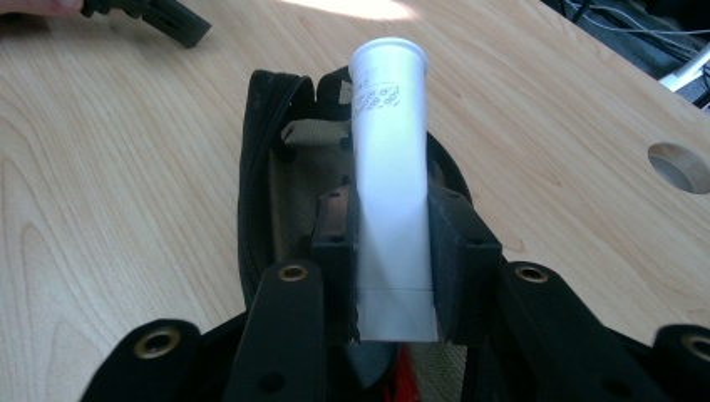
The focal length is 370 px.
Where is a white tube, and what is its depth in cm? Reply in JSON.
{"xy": [387, 62], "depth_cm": 12.6}
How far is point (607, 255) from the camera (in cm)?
22.4
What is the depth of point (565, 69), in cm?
32.3
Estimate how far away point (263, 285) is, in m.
0.069
